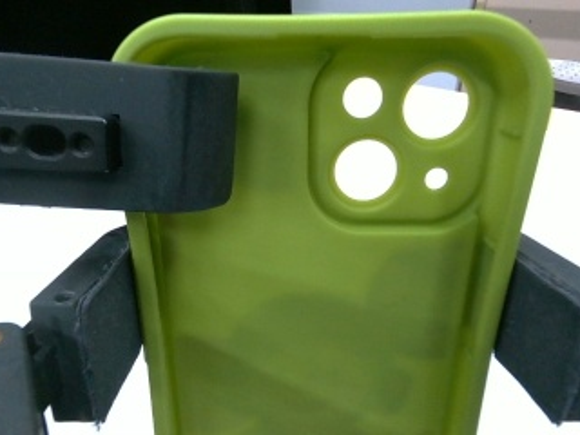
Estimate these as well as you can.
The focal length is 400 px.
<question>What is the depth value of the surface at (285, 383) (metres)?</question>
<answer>0.094 metres.</answer>
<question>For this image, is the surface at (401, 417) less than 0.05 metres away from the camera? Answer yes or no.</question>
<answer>No.</answer>
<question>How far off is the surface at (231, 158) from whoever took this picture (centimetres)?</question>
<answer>7.3 centimetres.</answer>
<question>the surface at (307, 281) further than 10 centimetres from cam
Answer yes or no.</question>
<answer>No.</answer>
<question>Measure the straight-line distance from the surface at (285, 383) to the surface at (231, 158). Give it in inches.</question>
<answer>2.2 inches.</answer>
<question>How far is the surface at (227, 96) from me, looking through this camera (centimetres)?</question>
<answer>6.7 centimetres.</answer>
